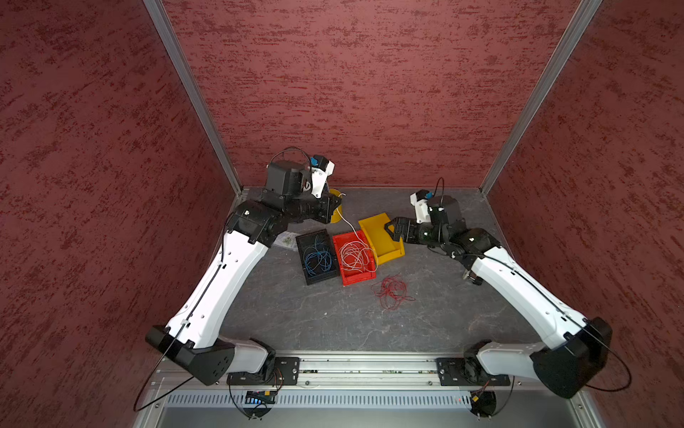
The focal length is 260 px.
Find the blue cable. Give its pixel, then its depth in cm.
(321, 260), 95.0 cm
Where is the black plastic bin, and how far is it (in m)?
(318, 253), 0.977 m
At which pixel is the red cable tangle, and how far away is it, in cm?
(390, 291), 91.5 cm
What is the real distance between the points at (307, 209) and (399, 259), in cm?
54.0
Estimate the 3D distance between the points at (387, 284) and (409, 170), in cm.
54.1
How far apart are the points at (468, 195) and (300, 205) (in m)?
0.946
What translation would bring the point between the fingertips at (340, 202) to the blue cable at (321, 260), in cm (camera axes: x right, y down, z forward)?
-8.0, 20.5, 27.5
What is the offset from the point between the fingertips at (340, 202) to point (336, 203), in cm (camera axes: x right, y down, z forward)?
-1.0, 0.3, -0.9
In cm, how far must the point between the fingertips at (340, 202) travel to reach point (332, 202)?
10.2
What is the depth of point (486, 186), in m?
1.230
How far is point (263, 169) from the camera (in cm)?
119.2
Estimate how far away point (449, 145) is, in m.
1.088
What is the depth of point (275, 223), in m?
0.453
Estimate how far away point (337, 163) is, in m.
1.156
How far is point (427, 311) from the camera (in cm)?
87.3
